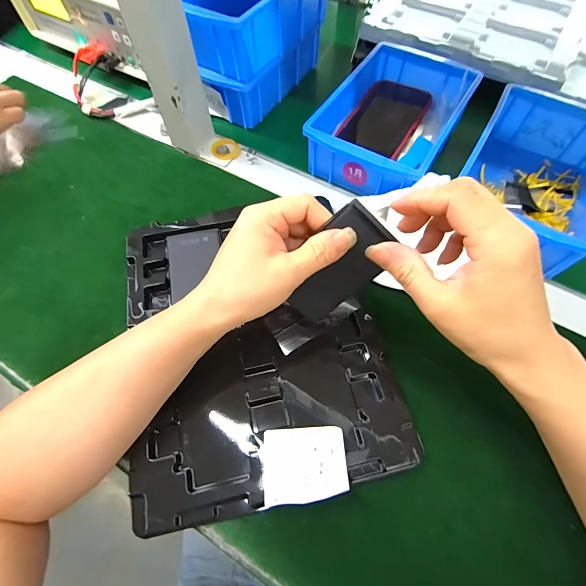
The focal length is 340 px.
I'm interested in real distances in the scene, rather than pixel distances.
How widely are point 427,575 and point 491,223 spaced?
24.1 centimetres

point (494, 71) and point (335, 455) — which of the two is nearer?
point (335, 455)

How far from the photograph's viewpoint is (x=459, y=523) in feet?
0.814

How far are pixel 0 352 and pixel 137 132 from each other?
0.306 meters

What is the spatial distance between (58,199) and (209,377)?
29.4 centimetres

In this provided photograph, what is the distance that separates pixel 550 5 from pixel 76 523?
1453 millimetres

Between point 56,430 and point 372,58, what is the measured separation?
0.503 m

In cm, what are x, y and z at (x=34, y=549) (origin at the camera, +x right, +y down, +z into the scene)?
(-17.9, 17.8, 23.2)

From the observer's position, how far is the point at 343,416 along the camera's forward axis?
273 millimetres

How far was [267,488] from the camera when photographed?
243 mm

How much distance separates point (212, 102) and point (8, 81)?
12.93 inches

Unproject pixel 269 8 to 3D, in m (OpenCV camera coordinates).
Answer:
(-0.025, -0.298, 0.352)

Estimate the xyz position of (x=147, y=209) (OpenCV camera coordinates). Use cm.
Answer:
(-17.0, -9.7, 39.4)

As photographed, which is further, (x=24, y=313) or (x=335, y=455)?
(x=24, y=313)

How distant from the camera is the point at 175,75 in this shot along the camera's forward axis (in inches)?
13.32

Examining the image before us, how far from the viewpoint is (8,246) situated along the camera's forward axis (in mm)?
366

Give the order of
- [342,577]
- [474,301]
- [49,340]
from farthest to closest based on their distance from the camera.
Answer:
[49,340], [342,577], [474,301]

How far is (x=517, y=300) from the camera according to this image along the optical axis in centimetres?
17.9

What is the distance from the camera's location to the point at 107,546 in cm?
88.0

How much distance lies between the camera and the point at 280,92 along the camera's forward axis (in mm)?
463

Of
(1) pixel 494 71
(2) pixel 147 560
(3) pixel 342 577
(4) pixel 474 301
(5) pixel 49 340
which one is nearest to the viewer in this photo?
(4) pixel 474 301

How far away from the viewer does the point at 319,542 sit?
23.9 centimetres

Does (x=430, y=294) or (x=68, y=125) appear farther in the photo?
(x=68, y=125)
